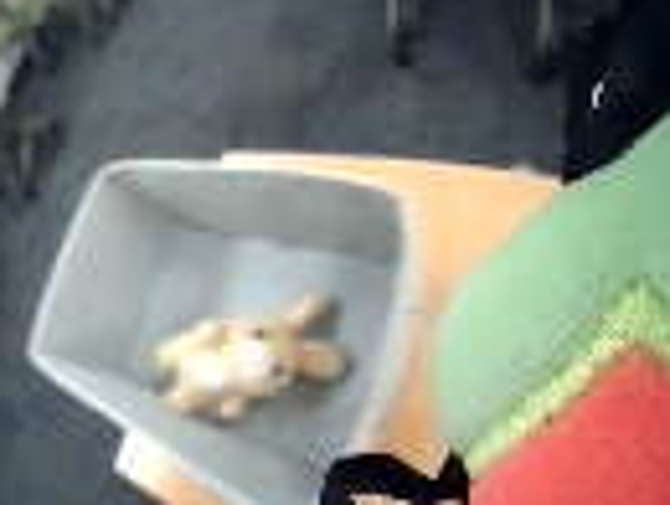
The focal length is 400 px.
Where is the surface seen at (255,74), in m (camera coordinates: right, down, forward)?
(-0.280, -0.733, 1.574)

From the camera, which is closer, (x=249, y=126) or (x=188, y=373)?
(x=188, y=373)

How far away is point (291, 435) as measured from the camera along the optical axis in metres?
0.367

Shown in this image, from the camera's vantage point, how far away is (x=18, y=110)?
6.241 feet

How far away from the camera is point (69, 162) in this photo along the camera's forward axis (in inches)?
63.64

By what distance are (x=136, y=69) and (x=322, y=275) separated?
190.7cm

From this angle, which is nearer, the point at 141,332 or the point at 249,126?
the point at 141,332

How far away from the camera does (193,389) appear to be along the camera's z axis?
1.092ft

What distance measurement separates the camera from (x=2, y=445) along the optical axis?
3.764ft

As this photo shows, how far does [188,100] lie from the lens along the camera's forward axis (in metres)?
1.601

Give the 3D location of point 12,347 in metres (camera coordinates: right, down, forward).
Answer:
(-1.325, 0.445, 1.299)

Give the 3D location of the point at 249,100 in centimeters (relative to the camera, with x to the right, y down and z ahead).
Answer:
(-30.0, -60.5, 153.2)

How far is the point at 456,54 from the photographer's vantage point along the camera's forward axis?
4.688ft

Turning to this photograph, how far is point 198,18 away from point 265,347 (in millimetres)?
2031

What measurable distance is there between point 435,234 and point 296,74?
1286mm

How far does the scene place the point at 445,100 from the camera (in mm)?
1374

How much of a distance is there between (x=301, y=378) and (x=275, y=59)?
1515 mm

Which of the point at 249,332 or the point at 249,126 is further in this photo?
the point at 249,126

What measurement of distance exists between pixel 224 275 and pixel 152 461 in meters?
0.245

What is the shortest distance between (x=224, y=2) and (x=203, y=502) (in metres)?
2.123

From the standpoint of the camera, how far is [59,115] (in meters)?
1.767
